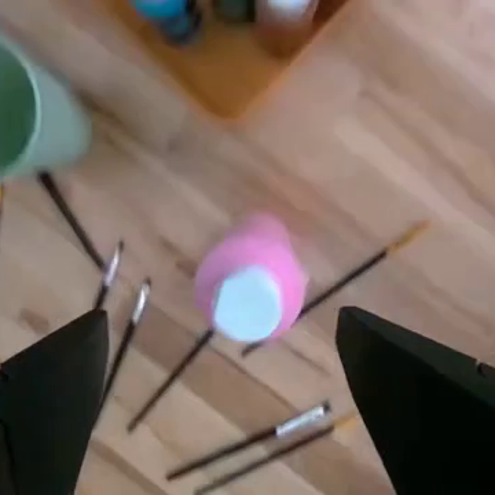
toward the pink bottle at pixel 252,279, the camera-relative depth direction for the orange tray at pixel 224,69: closer
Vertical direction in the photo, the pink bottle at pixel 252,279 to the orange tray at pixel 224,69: up.
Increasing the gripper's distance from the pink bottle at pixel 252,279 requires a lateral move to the left.
